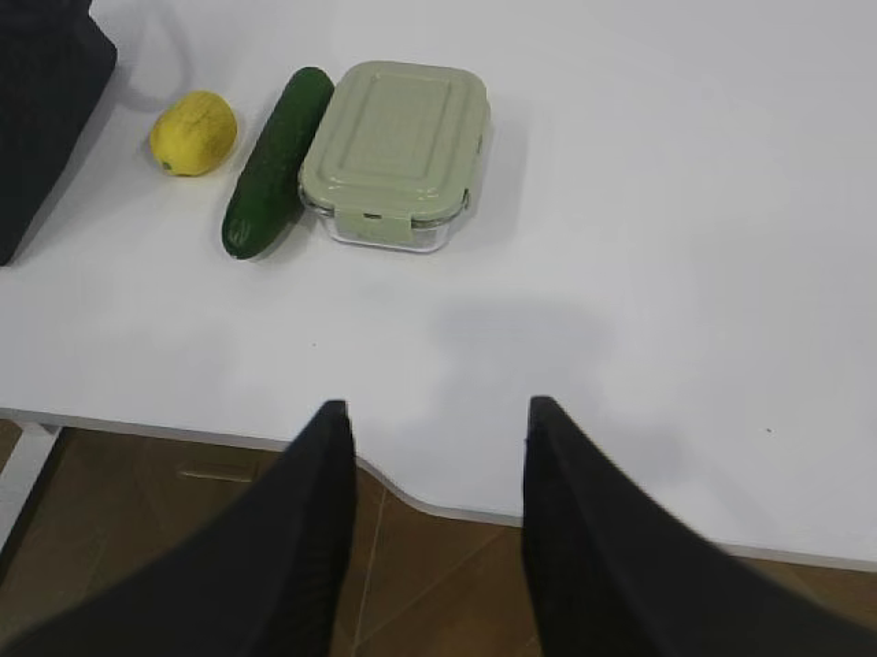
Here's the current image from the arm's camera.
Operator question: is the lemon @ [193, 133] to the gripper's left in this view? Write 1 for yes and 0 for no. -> 1
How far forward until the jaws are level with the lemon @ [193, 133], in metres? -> 0.374 m.
